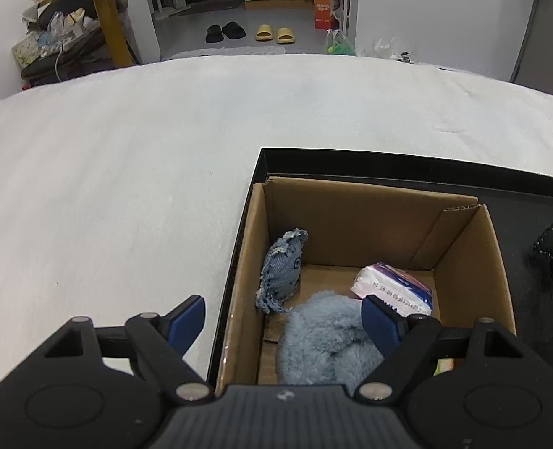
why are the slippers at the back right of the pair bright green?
They aren't green, they're yellow.

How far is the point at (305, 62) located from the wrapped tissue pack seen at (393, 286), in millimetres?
475 mm.

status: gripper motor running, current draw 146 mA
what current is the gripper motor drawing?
146 mA

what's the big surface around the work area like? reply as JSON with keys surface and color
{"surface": "smooth tabletop or covering", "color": "white"}

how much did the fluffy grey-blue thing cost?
Can't tell from a photo.

